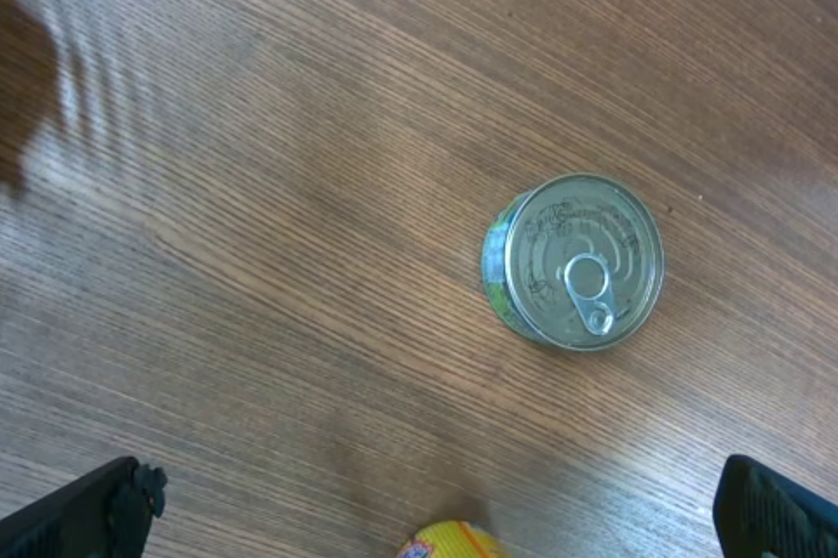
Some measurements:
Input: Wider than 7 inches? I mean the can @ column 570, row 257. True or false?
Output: false
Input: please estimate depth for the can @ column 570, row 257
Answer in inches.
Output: 9.5
